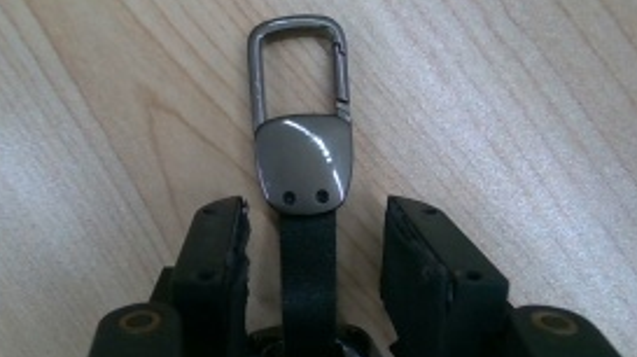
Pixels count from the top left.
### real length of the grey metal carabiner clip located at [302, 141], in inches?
approx. 1.7 in

